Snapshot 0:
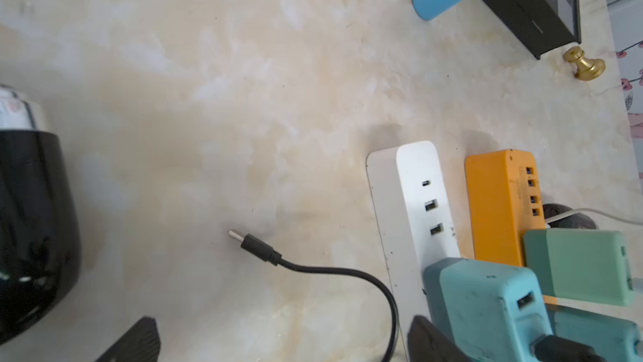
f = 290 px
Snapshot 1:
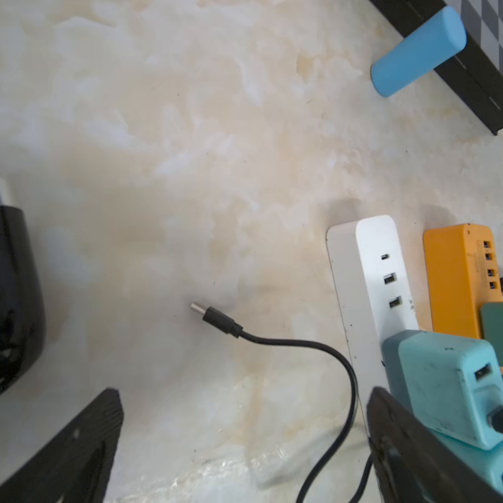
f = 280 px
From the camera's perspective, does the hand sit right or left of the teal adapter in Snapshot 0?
left
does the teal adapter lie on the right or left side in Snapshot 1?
right
